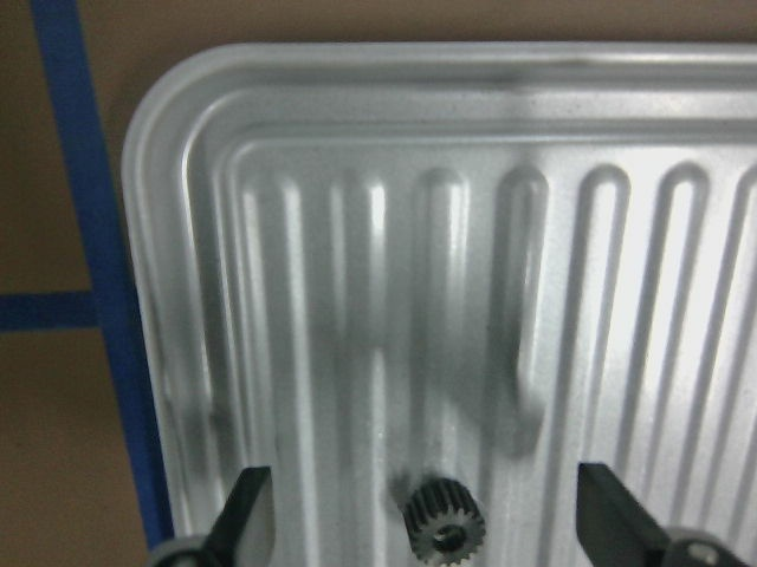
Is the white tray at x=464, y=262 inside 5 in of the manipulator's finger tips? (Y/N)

Y

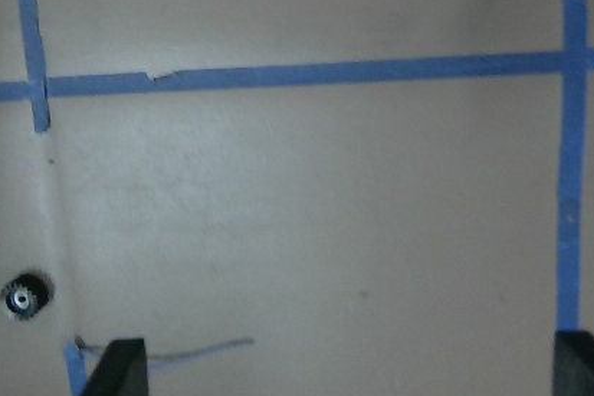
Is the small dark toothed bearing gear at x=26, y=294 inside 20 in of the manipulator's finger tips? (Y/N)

Y

